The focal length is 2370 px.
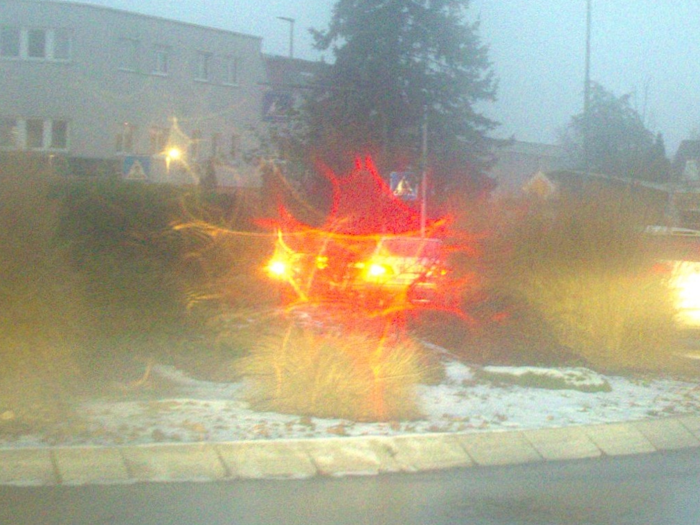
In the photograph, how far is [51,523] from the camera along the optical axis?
12.4 meters

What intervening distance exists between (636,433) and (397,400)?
1461 millimetres

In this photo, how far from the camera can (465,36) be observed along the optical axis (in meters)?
78.8

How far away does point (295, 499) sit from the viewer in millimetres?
12140

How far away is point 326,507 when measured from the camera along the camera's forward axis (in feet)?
40.4

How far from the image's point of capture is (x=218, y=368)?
14.5 metres

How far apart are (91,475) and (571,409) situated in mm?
3722

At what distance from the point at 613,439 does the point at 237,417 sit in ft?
7.11

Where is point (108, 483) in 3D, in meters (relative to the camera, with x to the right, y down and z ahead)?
(-1.17, 1.07, 11.61)

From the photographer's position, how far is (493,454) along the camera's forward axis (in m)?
12.9

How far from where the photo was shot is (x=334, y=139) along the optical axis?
2383 centimetres

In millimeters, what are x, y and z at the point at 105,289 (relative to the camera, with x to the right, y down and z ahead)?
(-1391, 156, 13619)

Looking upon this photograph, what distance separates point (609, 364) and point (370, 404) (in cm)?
503

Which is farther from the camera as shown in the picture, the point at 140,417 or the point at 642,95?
the point at 642,95

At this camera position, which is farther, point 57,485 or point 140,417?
point 140,417

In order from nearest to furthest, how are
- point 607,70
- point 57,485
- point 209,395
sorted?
point 57,485, point 209,395, point 607,70

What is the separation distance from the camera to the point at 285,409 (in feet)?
43.8

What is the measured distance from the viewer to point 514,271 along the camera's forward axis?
18.5 meters

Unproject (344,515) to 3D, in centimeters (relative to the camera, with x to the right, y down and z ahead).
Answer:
(-3, 132, 1250)

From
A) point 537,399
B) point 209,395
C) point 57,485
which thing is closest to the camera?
point 57,485

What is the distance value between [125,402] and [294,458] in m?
1.31

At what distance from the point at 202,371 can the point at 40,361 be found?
1.93 metres

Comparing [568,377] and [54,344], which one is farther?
[568,377]
